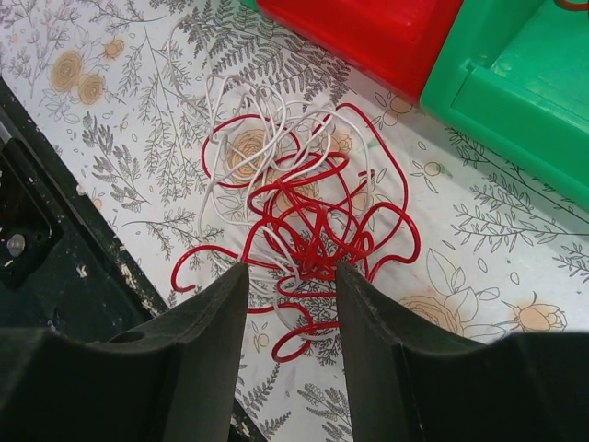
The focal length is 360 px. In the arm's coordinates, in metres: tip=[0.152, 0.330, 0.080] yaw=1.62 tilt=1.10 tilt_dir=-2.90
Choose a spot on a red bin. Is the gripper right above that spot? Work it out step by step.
Red bin: at (391, 39)
Spot straight below the gripper: (330, 277)
Offset right in the picture ≈ 0.045 m
Offset up in the picture ≈ 0.111 m
Picture right, in the arm's axes = (cos(yaw), sin(yaw)) = (cos(1.62), sin(1.62)) = (-0.049, 0.999)
Picture up, in the arm's axes = (-sin(yaw), cos(yaw)) = (-0.999, -0.049)
Move = offset right · picture right + offset up · picture up = 0.045 · (-0.049, 0.999) + 0.111 · (-0.999, -0.049) = (-0.113, 0.040) m
New position = tip + move = (0.152, 0.330) + (-0.113, 0.040) = (0.039, 0.370) m
Length of the move = √((-0.113)² + 0.040²) = 0.120 m
Lined up (within 0.02 m)? 0.120 ≥ 0.02, so no
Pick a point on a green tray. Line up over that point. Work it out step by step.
Green tray: at (508, 82)
Spot straight below the gripper: (330, 277)
Offset right in the picture ≈ 0.090 m
Offset up in the picture ≈ 0.077 m
Picture right, in the arm's axes = (cos(yaw), sin(yaw)) = (cos(1.62), sin(1.62)) = (-0.049, 0.999)
Picture up, in the arm's axes = (-sin(yaw), cos(yaw)) = (-0.999, -0.049)
Move = offset right · picture right + offset up · picture up = 0.090 · (-0.049, 0.999) + 0.077 · (-0.999, -0.049) = (-0.081, 0.086) m
New position = tip + move = (0.152, 0.330) + (-0.081, 0.086) = (0.071, 0.416) m
Length of the move = √((-0.081)² + 0.086²) = 0.118 m
Lined up before the move (within 0.02 m)? 0.118 ≥ 0.02, so no
